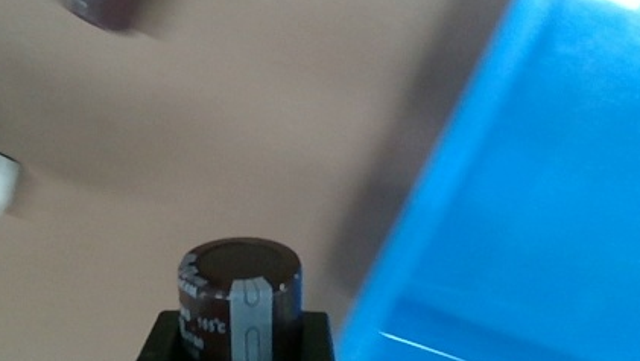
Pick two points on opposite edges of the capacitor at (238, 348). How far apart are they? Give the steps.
Real size ≈ 2.7 cm
Edges: (185, 350), (299, 347)
Apparent size = √((299 - 185)² + (350 - 347)²) = 114 px
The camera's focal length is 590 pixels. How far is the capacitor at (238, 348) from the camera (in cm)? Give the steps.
Depth = focal length × real size / apparent size = 590 × 2.7 / 114 = 14.0 cm
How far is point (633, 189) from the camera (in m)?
0.28
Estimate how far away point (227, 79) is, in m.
0.26
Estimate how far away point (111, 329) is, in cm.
31.4
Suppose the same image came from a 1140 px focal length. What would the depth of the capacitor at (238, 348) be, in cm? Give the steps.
Depth = focal length × real size / apparent size = 1140 × 2.7 / 114 = 27.0 cm
